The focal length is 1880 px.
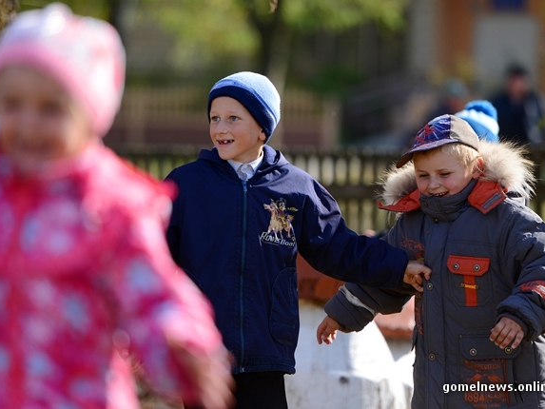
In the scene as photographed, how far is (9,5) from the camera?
1041cm

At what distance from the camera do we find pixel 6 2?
405 inches

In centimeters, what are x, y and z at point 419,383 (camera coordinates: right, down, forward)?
(55, 67, 705)

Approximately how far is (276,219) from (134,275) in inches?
117

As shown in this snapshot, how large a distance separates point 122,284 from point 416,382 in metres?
3.45

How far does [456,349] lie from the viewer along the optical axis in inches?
268

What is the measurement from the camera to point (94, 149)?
4070 millimetres

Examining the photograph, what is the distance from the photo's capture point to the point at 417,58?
2314 inches

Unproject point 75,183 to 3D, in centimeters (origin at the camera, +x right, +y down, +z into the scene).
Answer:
(-42, -5, 397)

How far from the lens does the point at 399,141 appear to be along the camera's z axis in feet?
156

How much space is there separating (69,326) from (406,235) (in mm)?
3524

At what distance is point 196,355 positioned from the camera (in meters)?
3.66

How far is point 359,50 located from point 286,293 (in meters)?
55.3

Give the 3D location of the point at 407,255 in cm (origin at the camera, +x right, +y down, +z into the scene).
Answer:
(51, 19, 714)

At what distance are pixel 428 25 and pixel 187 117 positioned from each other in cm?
900

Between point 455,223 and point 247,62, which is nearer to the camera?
point 455,223

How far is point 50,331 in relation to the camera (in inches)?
154

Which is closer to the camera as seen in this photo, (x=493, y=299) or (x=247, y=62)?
(x=493, y=299)

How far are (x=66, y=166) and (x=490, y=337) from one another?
2.87 metres

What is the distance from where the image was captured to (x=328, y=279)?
885 cm

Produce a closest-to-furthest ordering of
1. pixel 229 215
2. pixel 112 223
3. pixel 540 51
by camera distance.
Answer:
pixel 112 223
pixel 229 215
pixel 540 51

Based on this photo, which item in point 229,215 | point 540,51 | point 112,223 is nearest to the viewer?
point 112,223

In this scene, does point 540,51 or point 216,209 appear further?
point 540,51
